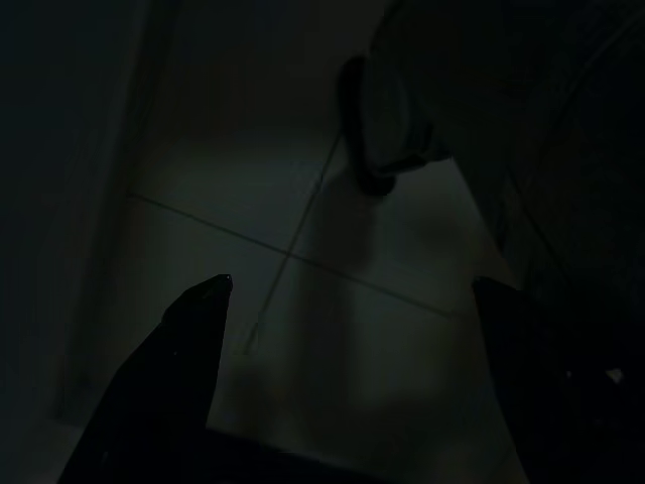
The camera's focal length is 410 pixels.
Report the depth value at the spot at pixel (156,76). I need it in inches. A rough figure will do. 21 in.
Camera-wise, the spot at pixel (203,188) or the spot at pixel (299,329), which is closer? The spot at pixel (203,188).
how far is it the spot at pixel (299,329) to the spot at pixel (272,220)
I need it in inches. A rough figure will do. 8 in.
How far is it from the spot at pixel (203,188) over to the spot at pixel (156,76)? I need it in inches. A rough figure will do. 6 in.
which one closer to camera, the spot at pixel (115,194) or the spot at pixel (255,304)? The spot at pixel (115,194).
